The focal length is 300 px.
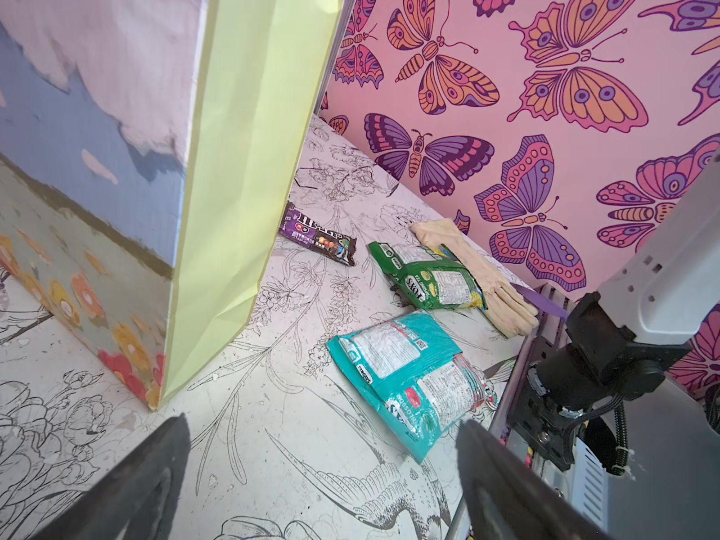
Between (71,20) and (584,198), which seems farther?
(584,198)

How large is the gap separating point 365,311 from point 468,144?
486 millimetres

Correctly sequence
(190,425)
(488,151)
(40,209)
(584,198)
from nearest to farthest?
(40,209)
(190,425)
(584,198)
(488,151)

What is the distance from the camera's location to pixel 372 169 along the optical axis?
72.6 centimetres

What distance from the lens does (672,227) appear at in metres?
0.290

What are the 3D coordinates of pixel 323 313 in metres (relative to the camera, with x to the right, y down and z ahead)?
(-0.046, 0.050, 0.366)

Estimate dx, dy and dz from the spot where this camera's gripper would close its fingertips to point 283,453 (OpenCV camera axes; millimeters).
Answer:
(-53, 94, 152)

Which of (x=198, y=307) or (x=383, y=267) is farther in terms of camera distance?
(x=383, y=267)

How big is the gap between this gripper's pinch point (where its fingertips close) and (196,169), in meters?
0.104

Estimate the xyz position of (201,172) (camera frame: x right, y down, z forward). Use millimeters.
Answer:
(-66, -38, 118)

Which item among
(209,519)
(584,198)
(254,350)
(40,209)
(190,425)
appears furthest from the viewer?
(584,198)

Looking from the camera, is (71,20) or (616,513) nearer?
(71,20)

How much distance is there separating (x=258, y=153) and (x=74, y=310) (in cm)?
18.5

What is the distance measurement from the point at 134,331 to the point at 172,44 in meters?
0.160

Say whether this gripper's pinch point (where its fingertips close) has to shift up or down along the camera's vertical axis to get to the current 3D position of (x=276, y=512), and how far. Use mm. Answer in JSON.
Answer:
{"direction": "down", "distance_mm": 119}

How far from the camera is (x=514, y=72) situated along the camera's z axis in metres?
0.610

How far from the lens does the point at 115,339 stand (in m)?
0.193

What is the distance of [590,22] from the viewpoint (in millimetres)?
536

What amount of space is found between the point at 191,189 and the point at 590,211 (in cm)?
70.6

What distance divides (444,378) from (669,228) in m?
0.228

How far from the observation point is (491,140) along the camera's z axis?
66.8cm

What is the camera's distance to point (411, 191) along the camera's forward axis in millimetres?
805

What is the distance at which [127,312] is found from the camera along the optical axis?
0.167 metres

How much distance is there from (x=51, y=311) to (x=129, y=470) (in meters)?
0.257

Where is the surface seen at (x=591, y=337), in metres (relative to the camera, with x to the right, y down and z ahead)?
(0.248, 0.068, 0.362)

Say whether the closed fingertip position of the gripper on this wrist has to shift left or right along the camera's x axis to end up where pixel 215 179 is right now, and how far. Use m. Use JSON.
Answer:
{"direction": "left", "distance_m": 0.054}

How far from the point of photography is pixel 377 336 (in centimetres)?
34.4
